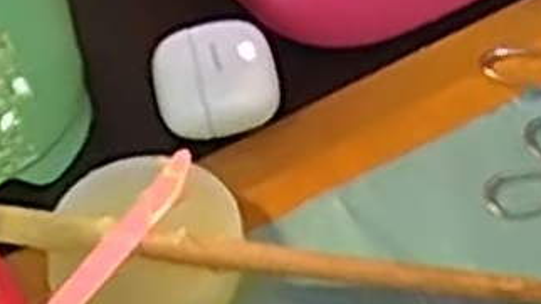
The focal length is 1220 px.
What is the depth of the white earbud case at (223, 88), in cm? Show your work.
Endpoints: (151, 80), (279, 80)
Real size ≈ 5.0 cm
Size in the image = 279 - 151 = 128 px
Distance = focal length · real size / size in the image = 1220 · 5.0 / 128 = 47.7 cm
